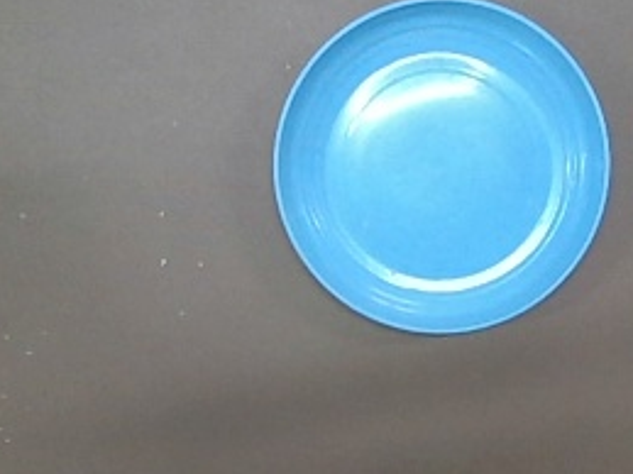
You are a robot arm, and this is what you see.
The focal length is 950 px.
[request] the camera and the blue plate at (x=443, y=164) more than 1000 millimetres apart?
[reply] No.
[request] I want to know how far point (x=86, y=453) is from the camera. Answer in mm.
[reply] 606
[request] Estimate how far point (x=468, y=84) lies from the blue plate at (x=443, y=164) in the physical scene. Answer in mm.
[reply] 50
[request] Tell me how far it is between point (x=162, y=103) and point (x=419, y=160). Answer in mm.
[reply] 160
